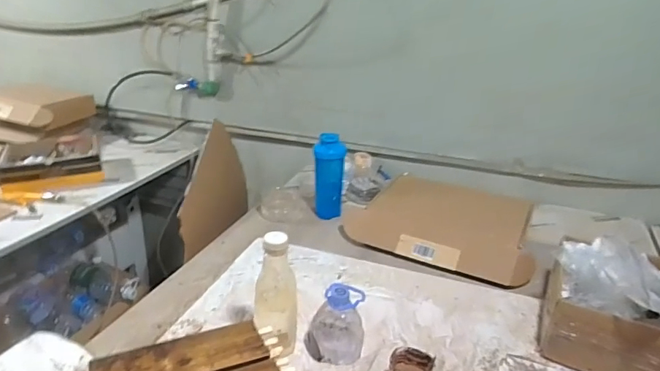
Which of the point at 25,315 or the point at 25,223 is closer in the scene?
the point at 25,223

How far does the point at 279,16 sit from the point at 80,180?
0.84 meters

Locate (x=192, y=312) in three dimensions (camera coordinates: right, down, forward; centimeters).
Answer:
(-27.8, 25.7, 92.8)

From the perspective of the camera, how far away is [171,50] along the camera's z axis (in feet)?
5.72

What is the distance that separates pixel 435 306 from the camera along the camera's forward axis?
941 mm

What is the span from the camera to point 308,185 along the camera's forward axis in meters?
1.53

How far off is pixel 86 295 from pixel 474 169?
138.3cm

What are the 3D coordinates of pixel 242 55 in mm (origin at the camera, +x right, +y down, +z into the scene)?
(-310, -457, 1665)

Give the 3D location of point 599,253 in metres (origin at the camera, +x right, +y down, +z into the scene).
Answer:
(0.462, 0.118, 0.853)

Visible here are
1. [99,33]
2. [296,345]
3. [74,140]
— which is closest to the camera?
[296,345]

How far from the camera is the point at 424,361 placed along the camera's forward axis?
742 mm

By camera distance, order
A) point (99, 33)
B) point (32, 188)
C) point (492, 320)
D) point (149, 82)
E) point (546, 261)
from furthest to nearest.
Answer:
point (99, 33) → point (149, 82) → point (32, 188) → point (546, 261) → point (492, 320)

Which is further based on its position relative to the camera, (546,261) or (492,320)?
(546,261)

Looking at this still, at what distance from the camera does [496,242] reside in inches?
46.72

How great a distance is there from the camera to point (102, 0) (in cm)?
198.8

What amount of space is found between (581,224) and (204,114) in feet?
4.31

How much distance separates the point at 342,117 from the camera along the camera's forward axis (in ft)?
5.76

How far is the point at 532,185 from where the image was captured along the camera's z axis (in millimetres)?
1461

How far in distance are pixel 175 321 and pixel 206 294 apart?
0.324ft

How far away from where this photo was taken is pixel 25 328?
5.036ft

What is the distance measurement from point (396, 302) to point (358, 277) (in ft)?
0.56

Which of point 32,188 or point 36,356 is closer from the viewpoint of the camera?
point 36,356

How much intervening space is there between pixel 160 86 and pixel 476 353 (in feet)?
4.88
